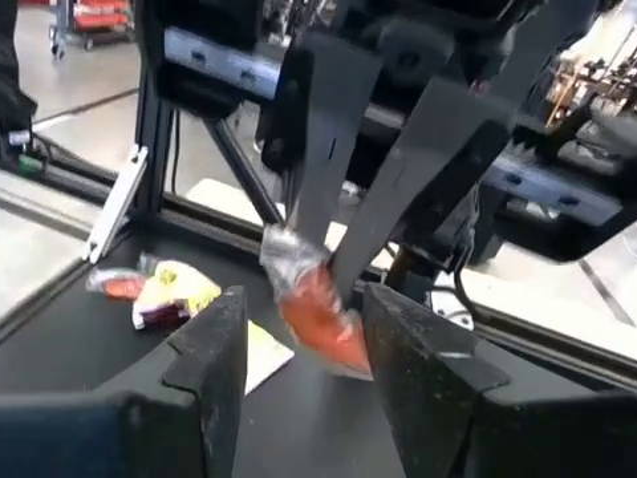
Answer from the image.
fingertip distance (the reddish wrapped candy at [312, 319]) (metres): 0.005
